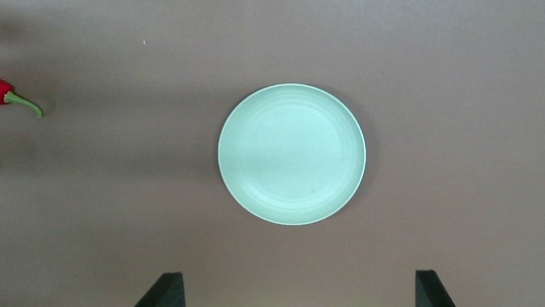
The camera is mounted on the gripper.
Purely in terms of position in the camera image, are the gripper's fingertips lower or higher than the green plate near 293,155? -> lower
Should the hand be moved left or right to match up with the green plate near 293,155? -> left
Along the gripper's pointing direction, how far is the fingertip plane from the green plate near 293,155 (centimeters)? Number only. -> 44.8
